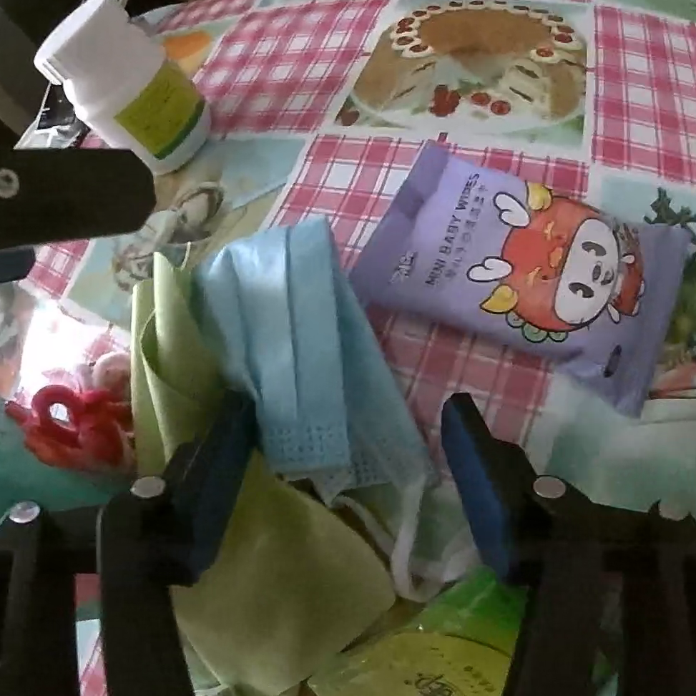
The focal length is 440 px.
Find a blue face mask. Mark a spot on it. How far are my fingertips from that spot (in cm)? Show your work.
Where the fingertips would meet: at (347, 408), depth ≈ 12.9 cm
Blue face mask: at (308, 348), depth ≈ 11.5 cm
Ahead = object depth − fingertip depth = 11.5 − 12.9 = -1.4 cm
Right of the fingertips ≈ -1.0 cm
Down from the fingertips ≈ -2.0 cm
Total distance = √(ahead² + right² + down²) = √((-1.4)² + (-1.0)² + (-2.0)²) = 2.6 cm
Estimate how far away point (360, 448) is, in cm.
11.8
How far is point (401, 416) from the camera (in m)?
0.117
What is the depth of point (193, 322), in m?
0.121
